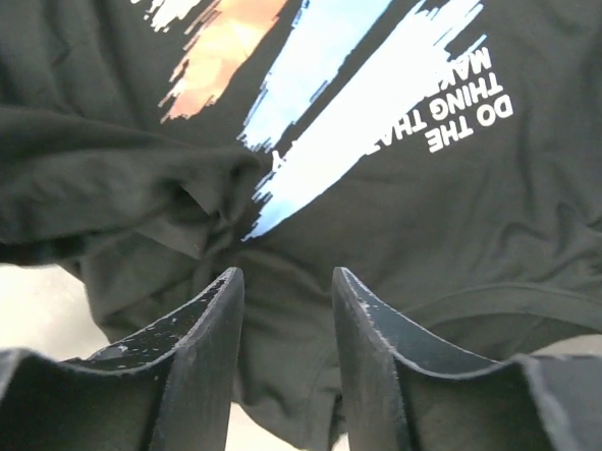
If I'm looking through this camera, how far away is pixel (262, 364)? [centimeters]
=> 27 cm
Pixel (553, 225) is how far from the camera? [centimeters]
=> 26 cm
What's the camera's distance to pixel (512, 337)? [centimeters]
=> 27 cm
Depth reading at pixel (572, 78)? [centimeters]
=> 25 cm
What distance separates pixel (198, 65) from the camera? [centimeters]
=> 26 cm
What distance is pixel (411, 213) from the camera at? [centimeters]
=> 26 cm
